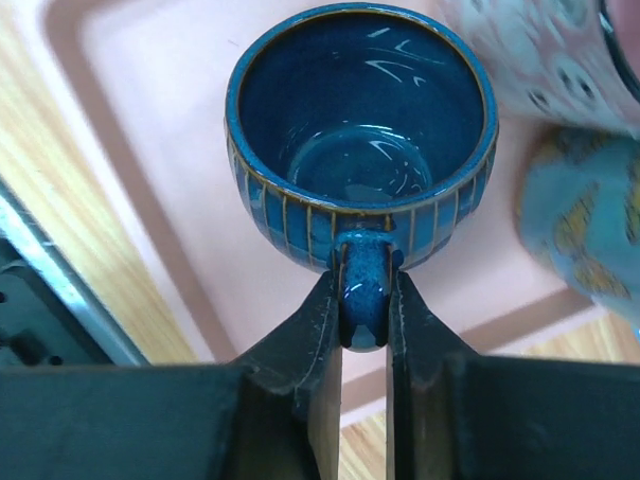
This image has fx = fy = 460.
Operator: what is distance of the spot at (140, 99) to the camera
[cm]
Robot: Approximately 19.8 cm.
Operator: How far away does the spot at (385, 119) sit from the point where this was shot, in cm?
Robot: Approximately 17.3 cm.
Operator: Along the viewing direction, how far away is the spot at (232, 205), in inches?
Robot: Approximately 8.4 in.
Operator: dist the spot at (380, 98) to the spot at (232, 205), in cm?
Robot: Approximately 8.7 cm.
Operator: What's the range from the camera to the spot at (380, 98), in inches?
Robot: Approximately 6.6 in.
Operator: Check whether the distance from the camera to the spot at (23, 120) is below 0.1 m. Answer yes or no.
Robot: No.
